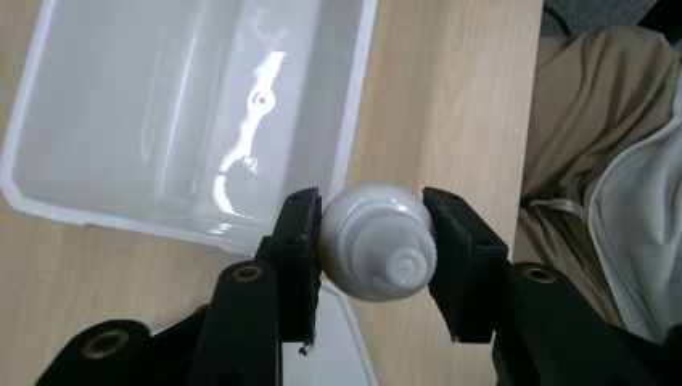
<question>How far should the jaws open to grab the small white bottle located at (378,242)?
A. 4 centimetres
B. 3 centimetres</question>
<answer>B</answer>
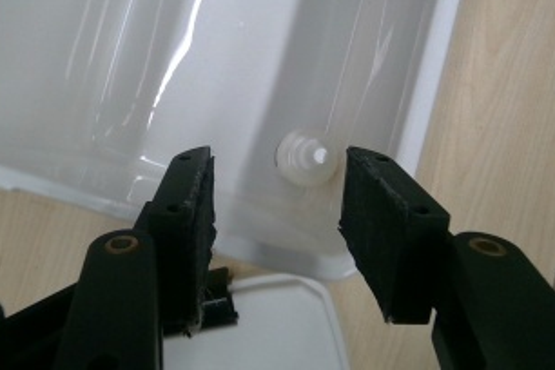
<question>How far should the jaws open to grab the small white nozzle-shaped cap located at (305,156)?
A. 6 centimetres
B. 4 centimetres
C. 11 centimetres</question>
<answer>B</answer>
